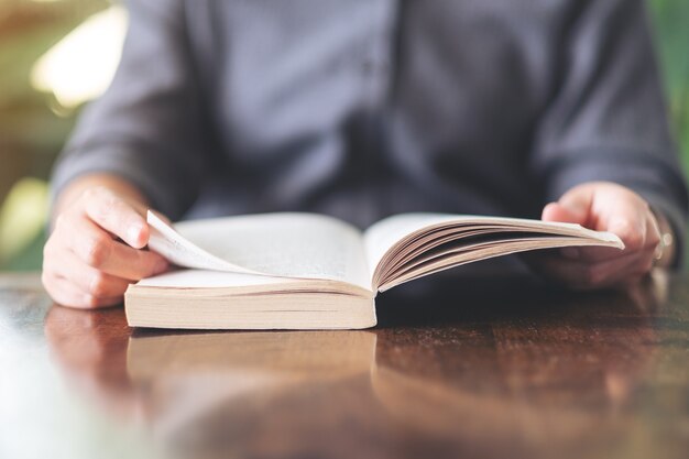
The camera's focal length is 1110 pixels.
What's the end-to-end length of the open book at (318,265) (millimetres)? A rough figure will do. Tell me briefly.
It's 245 mm long.

